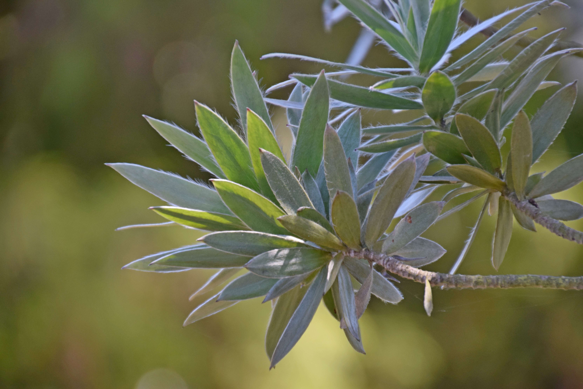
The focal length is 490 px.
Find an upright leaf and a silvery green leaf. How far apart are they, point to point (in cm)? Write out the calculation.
Upright leaf: at (226, 147), depth ≈ 22.4 cm
Silvery green leaf: at (172, 188), depth ≈ 23.8 cm
Difference in the image plane ≈ 3.3 cm
Depth difference = 23.8 − 22.4 = 1.4 cm
Straight-line distance = √(difference in the image plane² + depth difference²) = √(3.3² + 1.4²) = 3.6 cm
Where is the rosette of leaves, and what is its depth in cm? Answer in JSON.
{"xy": [287, 213], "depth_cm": 21.0}
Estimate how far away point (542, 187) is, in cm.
21.0
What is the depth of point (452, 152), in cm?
22.0
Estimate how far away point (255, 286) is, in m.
0.23
